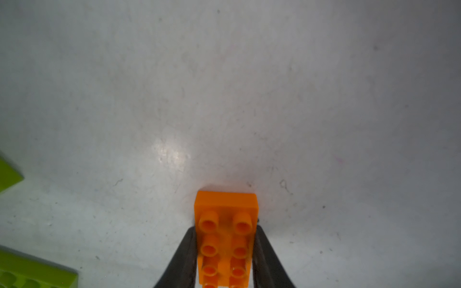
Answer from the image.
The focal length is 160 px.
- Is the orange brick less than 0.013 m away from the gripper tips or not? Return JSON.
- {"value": false}
